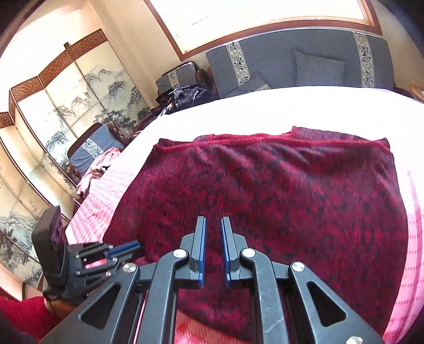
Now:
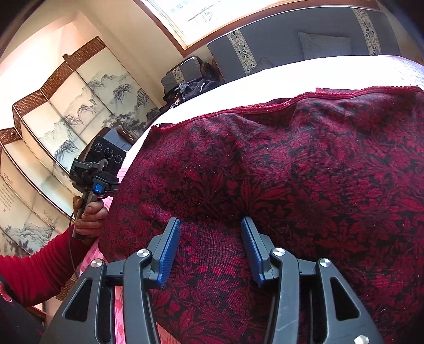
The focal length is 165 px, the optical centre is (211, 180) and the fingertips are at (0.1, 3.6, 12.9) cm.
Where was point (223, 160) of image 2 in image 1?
[208, 181]
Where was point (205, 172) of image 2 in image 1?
[195, 190]
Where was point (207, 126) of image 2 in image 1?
[199, 154]
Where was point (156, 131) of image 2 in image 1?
[158, 149]
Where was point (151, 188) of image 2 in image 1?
[156, 198]
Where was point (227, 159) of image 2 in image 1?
[211, 181]
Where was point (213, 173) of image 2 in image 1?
[201, 190]
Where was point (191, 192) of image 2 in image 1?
[185, 203]
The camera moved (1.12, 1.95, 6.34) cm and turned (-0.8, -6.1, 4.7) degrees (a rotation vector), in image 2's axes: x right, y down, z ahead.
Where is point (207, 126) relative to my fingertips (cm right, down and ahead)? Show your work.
Same point in image 1: (199, 154)
Lens distortion: too large to triangulate
Depth ~ 16.1 cm
Right of the camera ~ -0.5 cm
Down from the camera ~ -5.5 cm
Offset = (right, down, depth) - fingertips = (-0.5, -5.5, 16.1) - (0.1, 3.6, 12.9) = (-0.6, -9.1, 3.2) cm
Is that point where the fingertips would close? no
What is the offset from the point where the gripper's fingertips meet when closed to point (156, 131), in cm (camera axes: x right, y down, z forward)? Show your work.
Same point in image 1: (158, 149)
Lens distortion: too large to triangulate
Depth ~ 21.4 cm
Right of the camera ~ -7.7 cm
Down from the camera ~ -6.8 cm
Offset = (right, down, depth) - fingertips = (-7.7, -6.8, 21.4) - (0.1, 3.6, 12.9) = (-7.8, -10.4, 8.5) cm
Is that point where the fingertips would close? no
